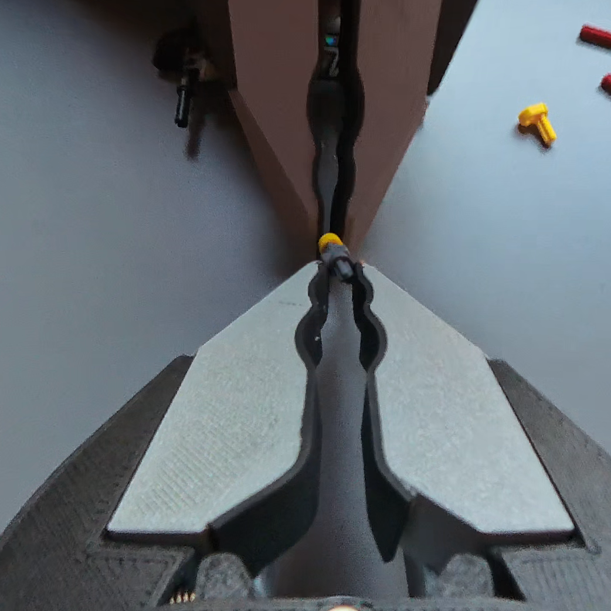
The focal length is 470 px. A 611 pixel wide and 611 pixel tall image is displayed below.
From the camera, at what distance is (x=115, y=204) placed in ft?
0.656

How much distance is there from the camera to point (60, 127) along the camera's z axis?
21.8 cm

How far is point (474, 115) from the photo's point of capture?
19.6 centimetres

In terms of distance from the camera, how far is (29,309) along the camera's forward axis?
186mm

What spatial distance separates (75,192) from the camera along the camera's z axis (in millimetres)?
204

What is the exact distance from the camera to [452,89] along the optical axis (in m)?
0.202

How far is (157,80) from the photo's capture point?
0.731ft
